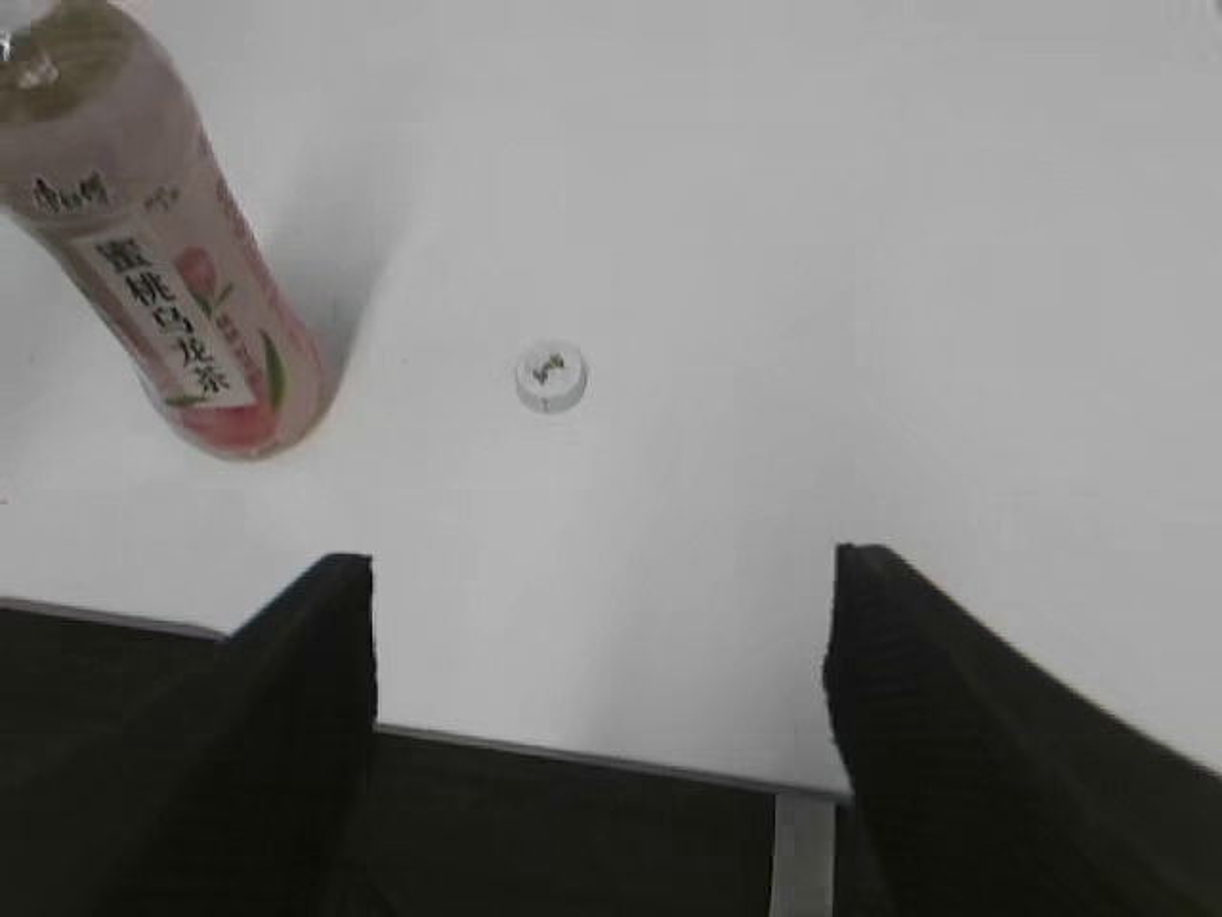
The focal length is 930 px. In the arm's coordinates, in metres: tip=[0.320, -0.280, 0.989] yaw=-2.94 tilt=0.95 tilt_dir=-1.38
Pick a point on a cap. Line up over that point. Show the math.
Cap: pixel (550, 375)
Going straight down, the gripper lands at: (583, 835)
Offset right in the image: about -0.015 m
Offset up in the image: about 0.177 m
Image right, in the arm's axes = (cos(yaw), sin(yaw)) = (cos(-2.94), sin(-2.94)) = (-0.980, -0.200)
Image up, in the arm's axes = (-sin(yaw), cos(yaw)) = (0.200, -0.980)
Move = offset right * image right + offset up * image up = -0.015 * (-0.980, -0.200) + 0.177 * (0.200, -0.980) = (0.050, -0.170) m
Target = tip + move = (0.320, -0.280) + (0.050, -0.170) = (0.370, -0.450) m
Distance to move = sqrt(0.050^2 + (-0.170)^2) = 0.177 m
Lined up before the move (within 0.02 m)? 0.177 >= 0.02, so no
